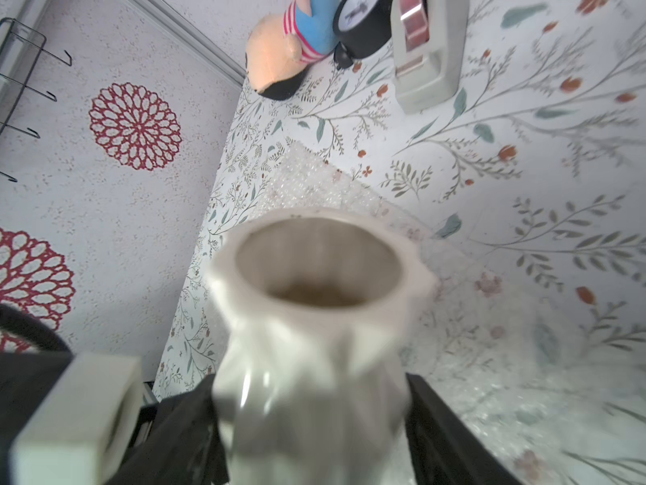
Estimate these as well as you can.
does the surface at (524, 259) sit closer to the lens than the surface at (246, 131) does
A) Yes B) No
Answer: A) Yes
Give me the depth of the surface at (475, 296).
A) 20 cm B) 9 cm
Answer: A) 20 cm
Report the depth value at the surface at (263, 390).
A) 7 cm B) 3 cm
Answer: A) 7 cm
Compute the depth of the surface at (611, 49) in camera coordinates.
A) 6 cm B) 3 cm C) 18 cm D) 10 cm
Answer: C) 18 cm
